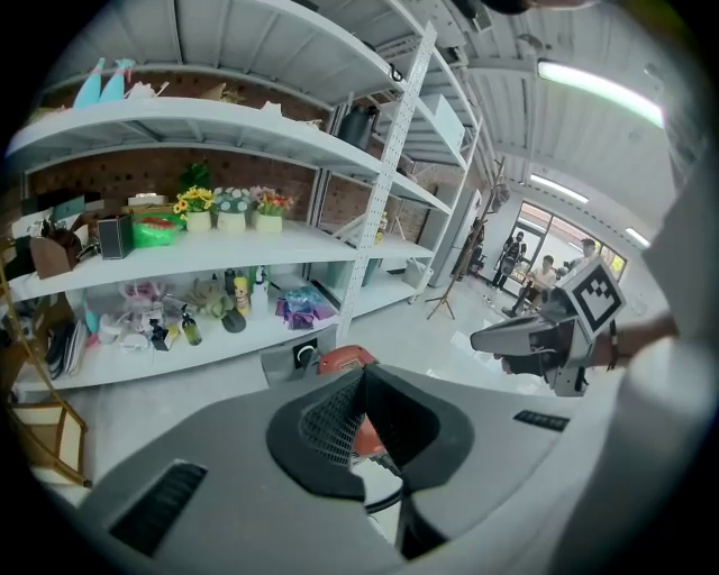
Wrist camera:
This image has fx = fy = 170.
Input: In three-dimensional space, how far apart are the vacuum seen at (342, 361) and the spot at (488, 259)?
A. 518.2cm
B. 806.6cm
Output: A
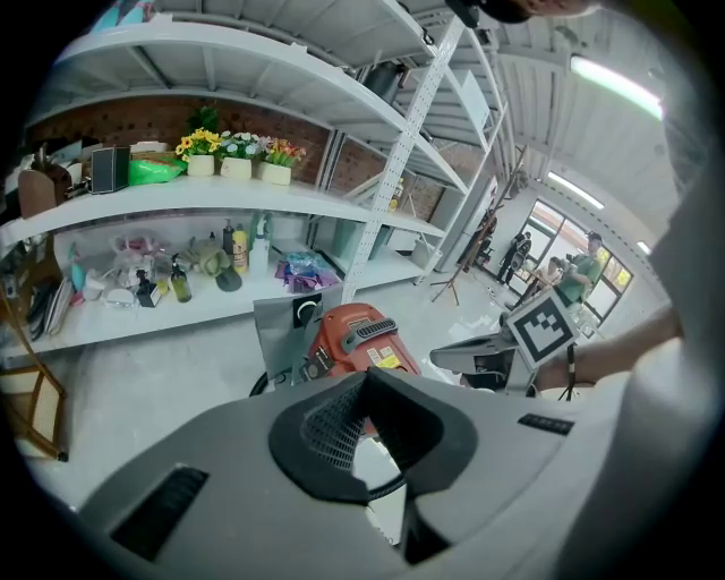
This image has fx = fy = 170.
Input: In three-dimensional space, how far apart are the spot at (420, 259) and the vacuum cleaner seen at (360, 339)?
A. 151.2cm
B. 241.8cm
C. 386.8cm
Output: A
